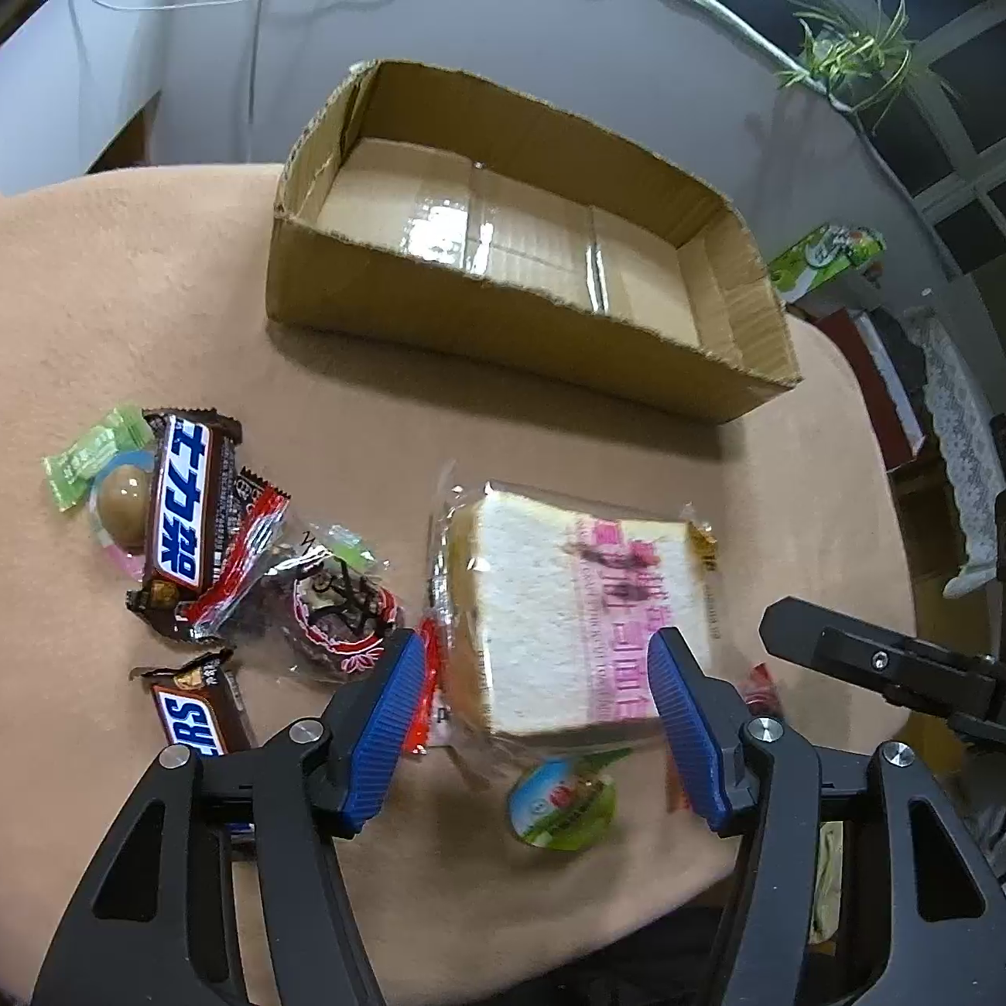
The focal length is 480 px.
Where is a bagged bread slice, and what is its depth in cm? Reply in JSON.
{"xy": [558, 595], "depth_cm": 15.1}
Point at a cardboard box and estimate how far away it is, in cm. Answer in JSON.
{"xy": [446, 211], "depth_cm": 21.3}
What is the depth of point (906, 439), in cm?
65.3
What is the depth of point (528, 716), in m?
0.13
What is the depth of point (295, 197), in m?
0.14
